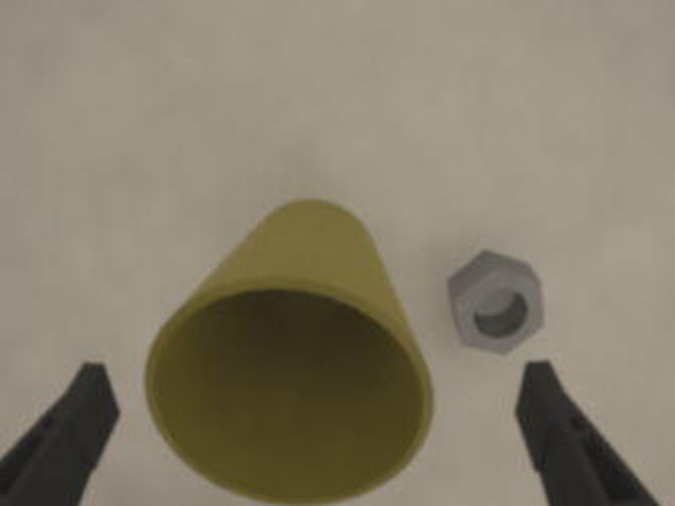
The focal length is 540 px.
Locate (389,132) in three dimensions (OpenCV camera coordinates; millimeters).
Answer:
(21, -49, 213)

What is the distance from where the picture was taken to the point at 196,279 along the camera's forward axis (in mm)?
241

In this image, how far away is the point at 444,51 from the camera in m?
0.20

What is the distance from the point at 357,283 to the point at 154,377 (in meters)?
0.06

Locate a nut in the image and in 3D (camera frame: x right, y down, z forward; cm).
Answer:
(506, 321), at (7.7, 3.1, 23.4)

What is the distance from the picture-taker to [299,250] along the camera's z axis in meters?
0.15

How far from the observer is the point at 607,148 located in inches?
8.28

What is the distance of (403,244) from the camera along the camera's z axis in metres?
0.23

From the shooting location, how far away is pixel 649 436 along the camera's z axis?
27.4cm

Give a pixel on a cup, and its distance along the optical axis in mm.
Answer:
[293,365], 212 mm

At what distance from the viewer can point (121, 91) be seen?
20.8 cm

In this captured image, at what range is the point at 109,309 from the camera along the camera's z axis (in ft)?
0.82

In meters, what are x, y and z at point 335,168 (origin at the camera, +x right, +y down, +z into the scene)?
(-0.001, -0.035, 0.219)
